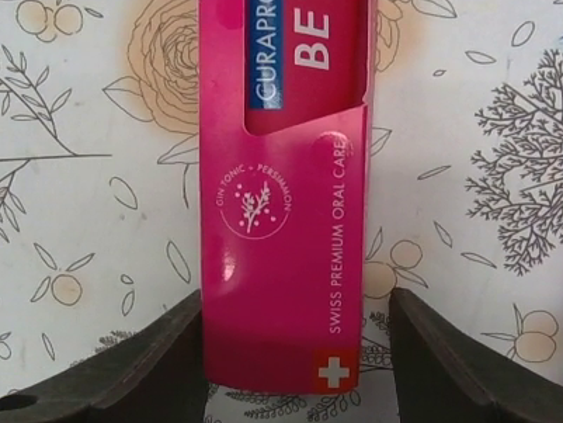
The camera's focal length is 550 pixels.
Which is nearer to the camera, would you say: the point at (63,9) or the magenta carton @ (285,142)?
The magenta carton @ (285,142).
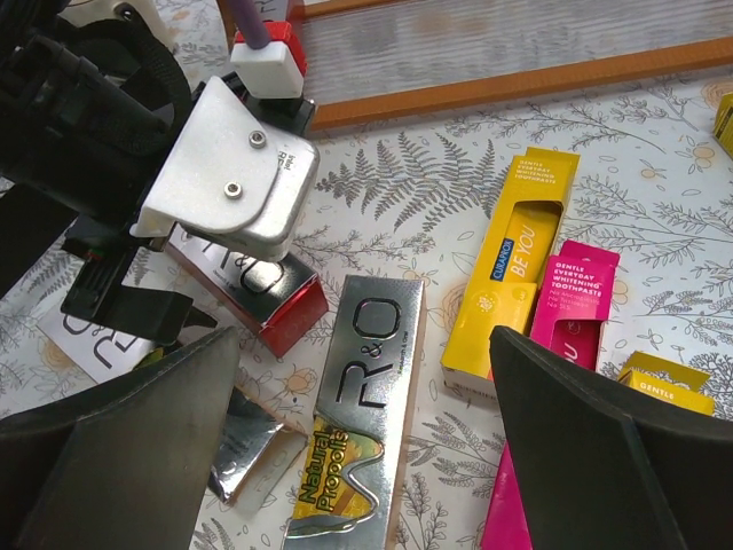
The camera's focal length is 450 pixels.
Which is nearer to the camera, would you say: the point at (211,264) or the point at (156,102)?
The point at (211,264).
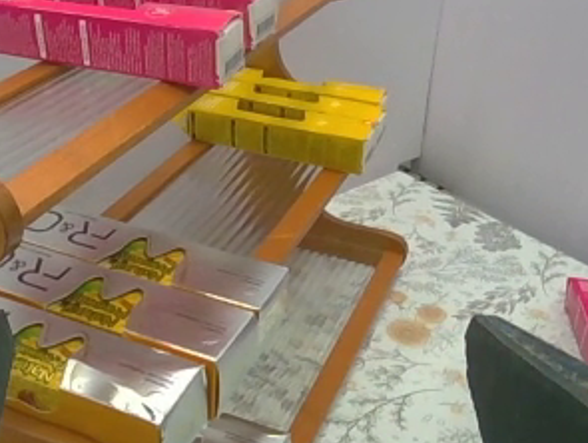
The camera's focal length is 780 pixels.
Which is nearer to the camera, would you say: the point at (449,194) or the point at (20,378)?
The point at (20,378).
